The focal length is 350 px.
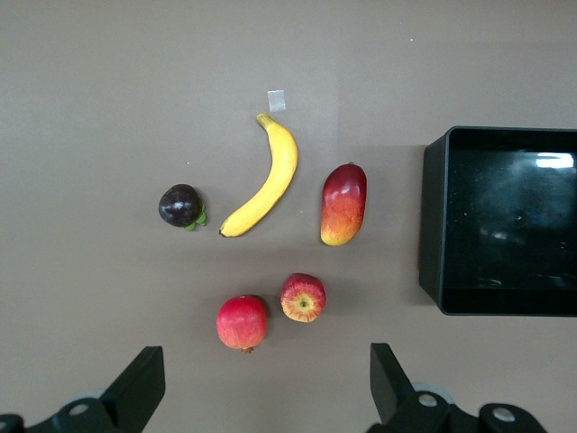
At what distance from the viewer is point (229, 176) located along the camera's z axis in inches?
20.92

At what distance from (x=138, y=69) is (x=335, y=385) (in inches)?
23.05

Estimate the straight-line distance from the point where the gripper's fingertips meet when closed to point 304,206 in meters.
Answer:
0.385

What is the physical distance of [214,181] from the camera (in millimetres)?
533

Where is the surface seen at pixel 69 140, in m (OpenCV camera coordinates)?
(-0.334, -0.121, 0.522)

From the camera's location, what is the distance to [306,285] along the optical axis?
0.503 metres

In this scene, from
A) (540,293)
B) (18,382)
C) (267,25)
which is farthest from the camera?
(18,382)

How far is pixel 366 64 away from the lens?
0.505 m

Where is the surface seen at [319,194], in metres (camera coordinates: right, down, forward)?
(0.043, -0.040, 0.536)

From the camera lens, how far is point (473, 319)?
567 mm

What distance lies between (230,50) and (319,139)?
18.1 centimetres

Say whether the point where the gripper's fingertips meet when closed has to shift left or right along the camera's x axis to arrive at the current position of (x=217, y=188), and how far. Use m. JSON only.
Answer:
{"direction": "left", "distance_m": 0.102}

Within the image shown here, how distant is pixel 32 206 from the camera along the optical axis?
53.8cm

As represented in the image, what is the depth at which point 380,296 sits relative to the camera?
0.560 metres

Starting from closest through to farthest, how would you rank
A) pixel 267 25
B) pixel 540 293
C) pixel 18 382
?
pixel 267 25 < pixel 540 293 < pixel 18 382

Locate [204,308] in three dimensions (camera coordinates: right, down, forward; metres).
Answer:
(-0.141, 0.143, 0.564)

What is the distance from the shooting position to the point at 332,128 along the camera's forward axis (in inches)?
20.47

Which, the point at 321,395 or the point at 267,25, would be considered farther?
the point at 321,395

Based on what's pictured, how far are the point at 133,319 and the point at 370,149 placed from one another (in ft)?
1.520

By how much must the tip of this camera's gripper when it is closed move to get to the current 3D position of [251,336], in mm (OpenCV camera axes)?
(-47, 104, 337)

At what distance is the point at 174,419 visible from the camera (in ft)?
1.949

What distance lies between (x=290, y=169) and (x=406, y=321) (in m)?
0.310

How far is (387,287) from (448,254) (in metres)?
0.108

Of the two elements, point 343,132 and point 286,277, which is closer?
point 343,132

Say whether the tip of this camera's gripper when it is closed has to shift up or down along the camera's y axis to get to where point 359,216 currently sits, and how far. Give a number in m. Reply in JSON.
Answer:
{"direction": "up", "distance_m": 0.068}

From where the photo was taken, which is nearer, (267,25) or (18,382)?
(267,25)

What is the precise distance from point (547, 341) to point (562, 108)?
371 mm
